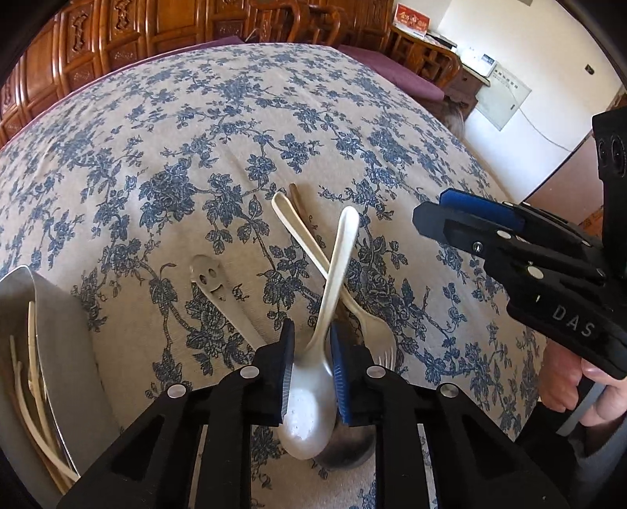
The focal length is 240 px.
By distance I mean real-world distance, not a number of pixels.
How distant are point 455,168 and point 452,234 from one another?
0.767 ft

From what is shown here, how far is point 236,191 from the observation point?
167 mm

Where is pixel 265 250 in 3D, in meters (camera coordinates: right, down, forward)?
(-0.030, -0.010, 0.152)

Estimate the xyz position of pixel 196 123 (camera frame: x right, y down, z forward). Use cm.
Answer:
(-11.9, -14.6, 19.4)

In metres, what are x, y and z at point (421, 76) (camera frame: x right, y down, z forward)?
(0.559, -0.981, 0.859)

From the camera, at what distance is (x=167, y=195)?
15.2 centimetres

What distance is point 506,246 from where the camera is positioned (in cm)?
7.3

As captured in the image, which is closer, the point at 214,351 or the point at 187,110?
the point at 214,351

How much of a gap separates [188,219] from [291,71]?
323 millimetres

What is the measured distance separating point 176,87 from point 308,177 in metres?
0.263

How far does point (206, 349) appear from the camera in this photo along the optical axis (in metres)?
0.119

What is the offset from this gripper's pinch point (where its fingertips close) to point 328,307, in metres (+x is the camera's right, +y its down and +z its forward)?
(0.009, -0.012, 0.003)

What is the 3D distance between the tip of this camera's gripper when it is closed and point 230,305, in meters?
0.049

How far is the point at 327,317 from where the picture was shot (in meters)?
0.131

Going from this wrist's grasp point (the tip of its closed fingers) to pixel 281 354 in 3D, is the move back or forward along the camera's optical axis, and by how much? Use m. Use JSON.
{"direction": "back", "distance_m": 0.038}

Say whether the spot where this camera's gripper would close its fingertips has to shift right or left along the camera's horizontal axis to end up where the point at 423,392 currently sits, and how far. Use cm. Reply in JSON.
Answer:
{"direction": "right", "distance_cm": 3.9}

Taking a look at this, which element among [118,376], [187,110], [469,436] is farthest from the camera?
[187,110]

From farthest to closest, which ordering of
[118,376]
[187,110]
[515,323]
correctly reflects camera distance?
[187,110]
[515,323]
[118,376]

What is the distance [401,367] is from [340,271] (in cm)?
7.4

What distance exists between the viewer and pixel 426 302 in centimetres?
16.2

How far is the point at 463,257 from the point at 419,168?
110 millimetres

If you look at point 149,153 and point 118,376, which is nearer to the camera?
point 118,376

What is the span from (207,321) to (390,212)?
16.1cm

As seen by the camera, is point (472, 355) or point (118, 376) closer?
point (118, 376)

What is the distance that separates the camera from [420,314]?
15.7 centimetres

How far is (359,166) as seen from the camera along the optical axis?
20.9cm

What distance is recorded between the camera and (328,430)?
107 millimetres
